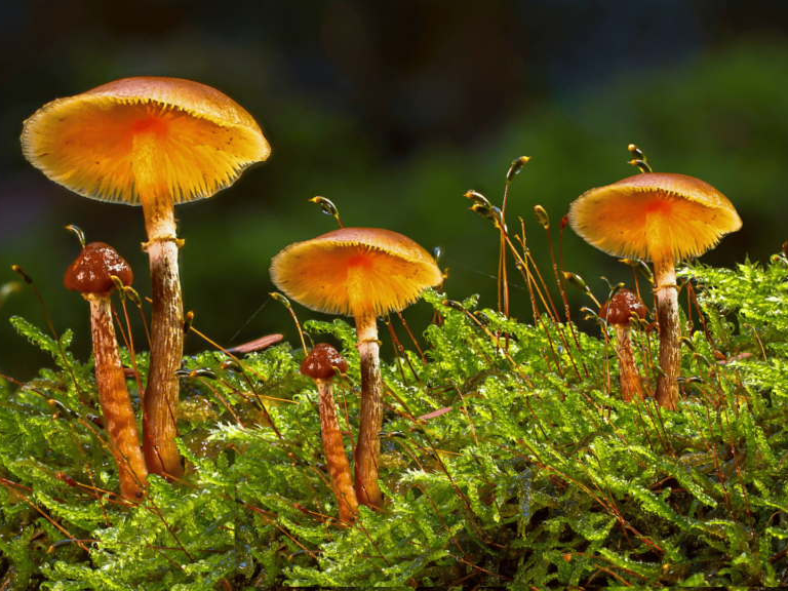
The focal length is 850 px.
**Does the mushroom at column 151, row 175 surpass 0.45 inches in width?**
Yes.

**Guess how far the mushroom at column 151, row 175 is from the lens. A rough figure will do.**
Approximately 10 centimeters.

